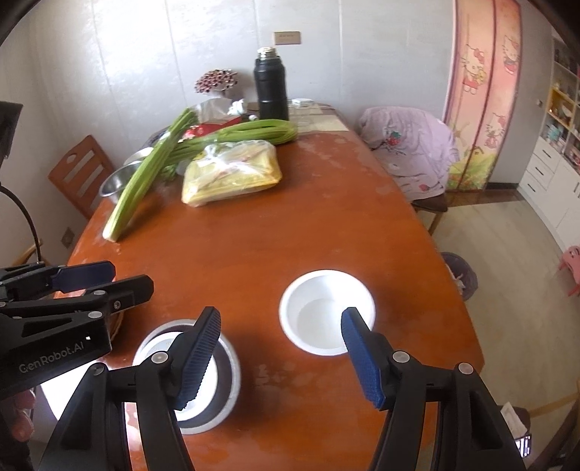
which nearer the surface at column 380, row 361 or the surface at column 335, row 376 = the surface at column 380, row 361
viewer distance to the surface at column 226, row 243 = 15.9 in
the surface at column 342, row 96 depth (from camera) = 41.8 in
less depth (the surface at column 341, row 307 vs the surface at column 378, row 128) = the surface at column 341, row 307
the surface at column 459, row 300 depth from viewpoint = 11.5 in
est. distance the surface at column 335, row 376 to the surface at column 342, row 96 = 49.0 in
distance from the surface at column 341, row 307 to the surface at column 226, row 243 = 8.9 in
